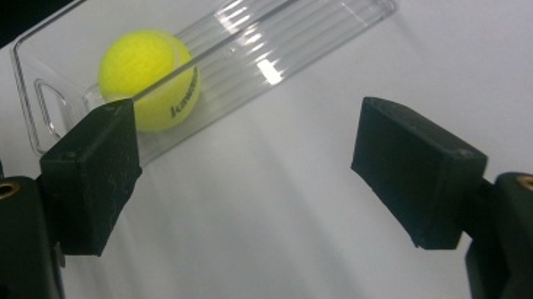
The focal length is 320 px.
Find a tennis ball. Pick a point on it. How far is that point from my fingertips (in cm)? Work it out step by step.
Where the fingertips would meet: at (249, 148), depth ≈ 11.2 cm
Tennis ball: at (147, 54), depth ≈ 19.1 cm
Forward = object depth - fingertip depth = 19.1 - 11.2 = 7.9 cm
Right of the fingertips ≈ -5.5 cm
Down from the fingertips ≈ -5.1 cm
Distance = sqrt(forward^2 + right^2 + down^2) = sqrt(7.9^2 + (-5.5)^2 + (-5.1)^2) = 10.9 cm
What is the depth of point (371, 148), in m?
0.096
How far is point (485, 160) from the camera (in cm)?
6.8
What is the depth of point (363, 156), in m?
0.100
